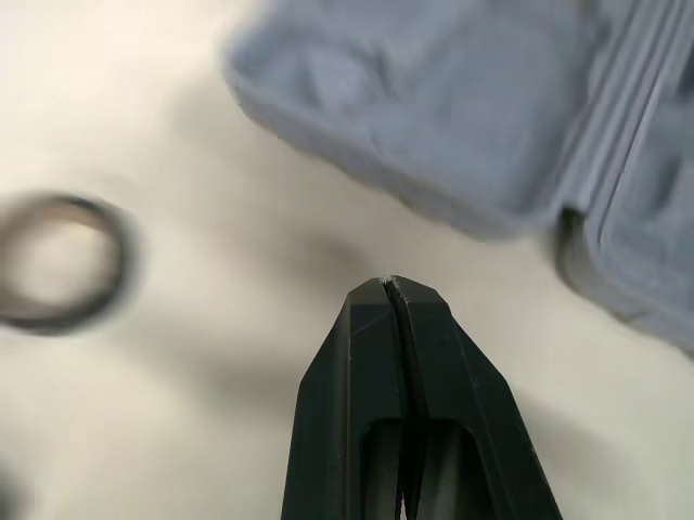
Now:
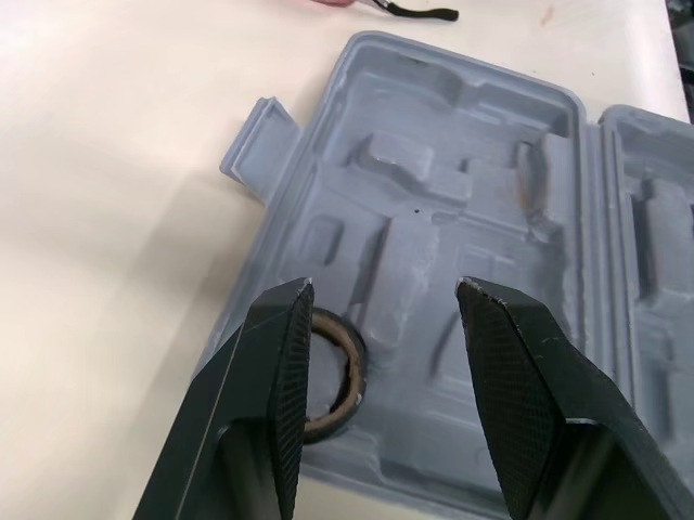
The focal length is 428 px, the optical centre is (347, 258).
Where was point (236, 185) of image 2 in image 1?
out of view
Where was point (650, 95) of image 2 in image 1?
out of view
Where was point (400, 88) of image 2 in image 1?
out of view
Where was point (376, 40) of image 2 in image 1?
out of view
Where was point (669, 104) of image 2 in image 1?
out of view
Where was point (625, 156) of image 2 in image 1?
out of view
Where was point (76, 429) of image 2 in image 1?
[135, 77]
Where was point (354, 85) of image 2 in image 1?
out of view
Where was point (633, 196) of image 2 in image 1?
out of view
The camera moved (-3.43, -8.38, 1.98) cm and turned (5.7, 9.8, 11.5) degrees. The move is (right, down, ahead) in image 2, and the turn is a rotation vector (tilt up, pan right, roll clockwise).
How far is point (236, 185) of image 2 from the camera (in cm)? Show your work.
In image 1: out of view, so can't triangulate
Depth by eye ≈ 17.6 cm
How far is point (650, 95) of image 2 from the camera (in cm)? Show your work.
In image 1: out of view, so can't triangulate
Depth by eye ≈ 24.9 cm
